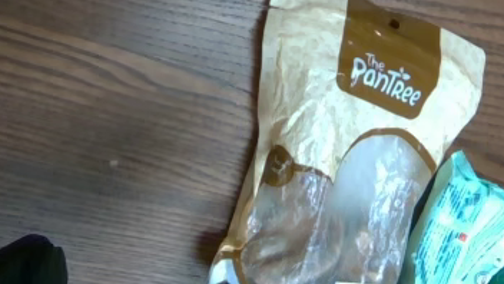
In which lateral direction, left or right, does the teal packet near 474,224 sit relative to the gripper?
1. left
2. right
2. right

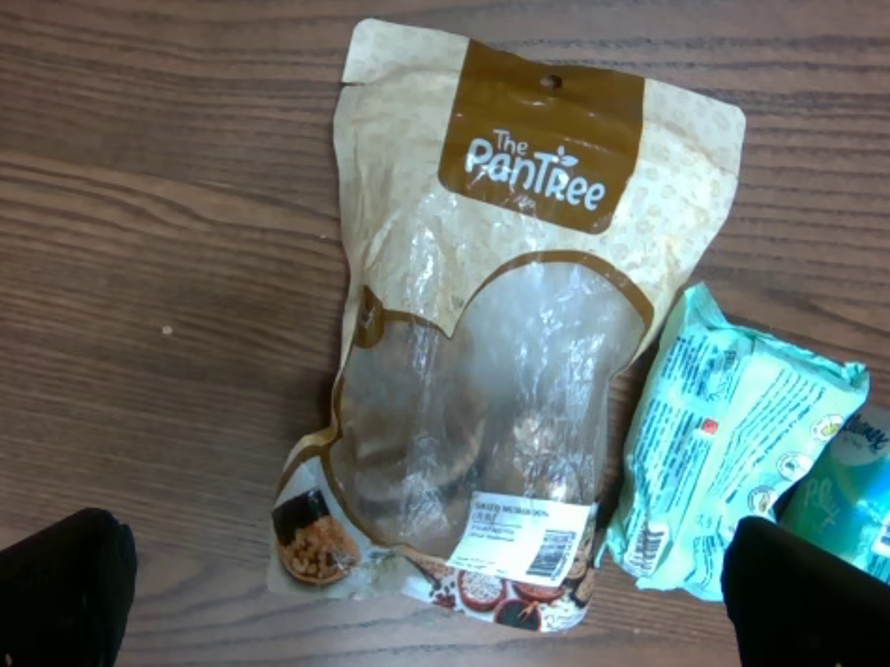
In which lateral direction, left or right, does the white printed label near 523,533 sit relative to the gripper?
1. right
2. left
1. right

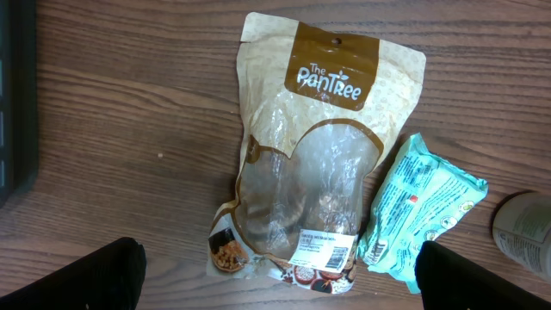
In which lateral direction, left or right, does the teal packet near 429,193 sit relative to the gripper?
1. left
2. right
2. right

